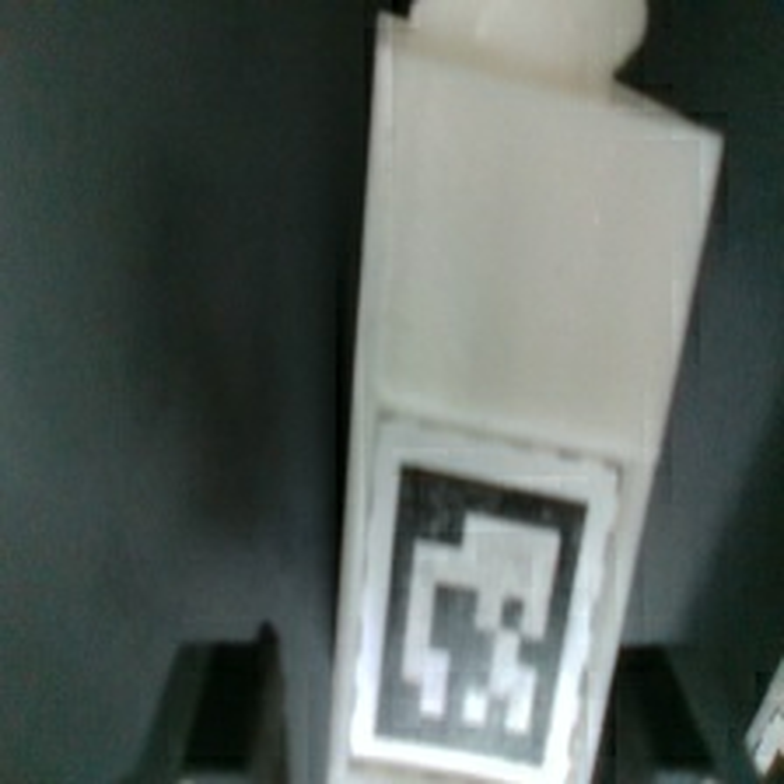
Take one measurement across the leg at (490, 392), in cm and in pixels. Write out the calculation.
True size ≈ 3.0 cm
Edges: (356, 383), (667, 404)
Size in the image = √((667 − 356)² + (404 − 383)²) = 312 px
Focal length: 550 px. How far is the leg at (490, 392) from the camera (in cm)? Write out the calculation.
Distance from the camera = focal length × true size ÷ size in the image = 550 × 3.0 ÷ 312 = 5.3 cm
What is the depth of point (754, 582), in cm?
9.7
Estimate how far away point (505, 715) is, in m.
0.063
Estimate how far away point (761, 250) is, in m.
0.083
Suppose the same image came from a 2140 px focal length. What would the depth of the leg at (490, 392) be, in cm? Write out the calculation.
Distance from the camera = focal length × true size ÷ size in the image = 2140 × 3.0 ÷ 312 = 20.6 cm
